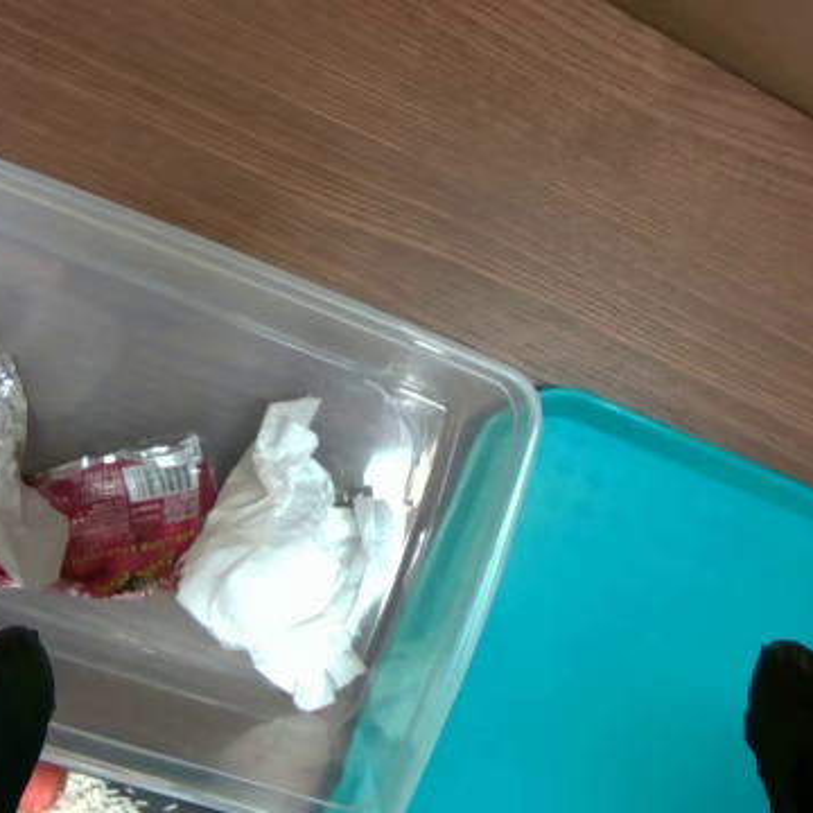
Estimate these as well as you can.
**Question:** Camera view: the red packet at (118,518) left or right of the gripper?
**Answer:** left

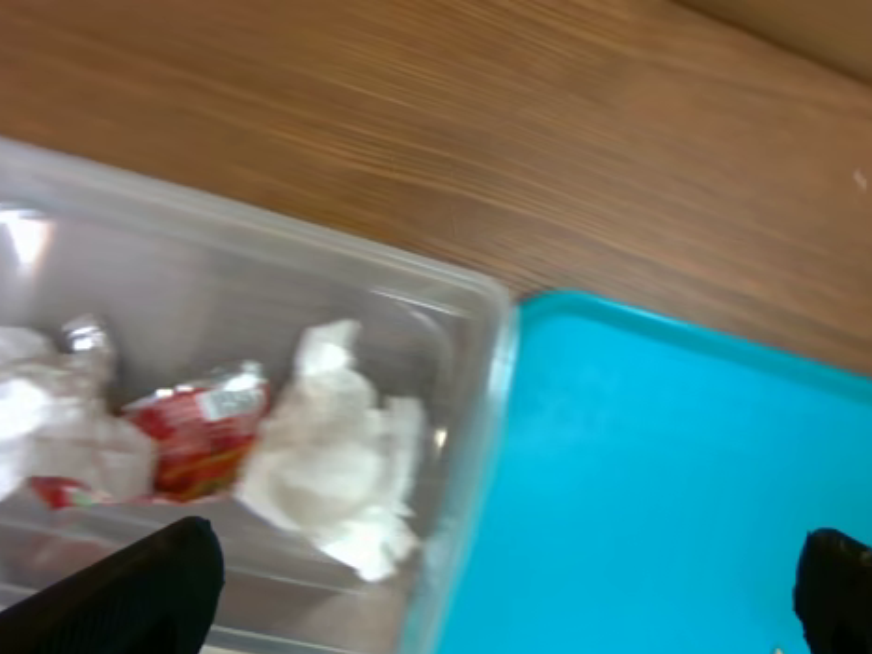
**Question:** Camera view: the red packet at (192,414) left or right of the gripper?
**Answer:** left

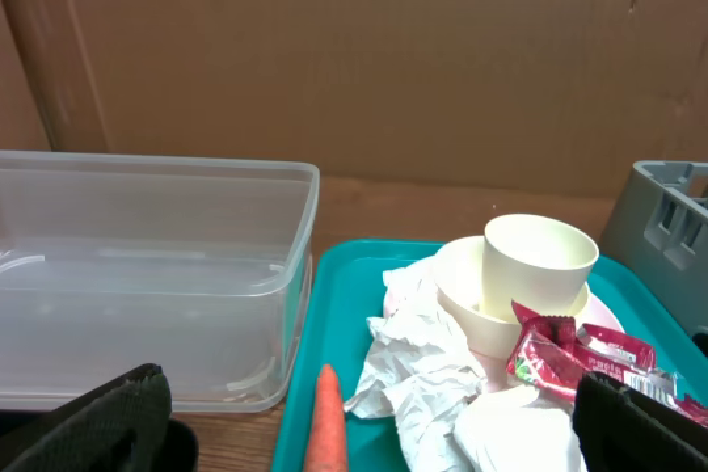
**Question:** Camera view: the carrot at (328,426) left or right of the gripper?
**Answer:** left

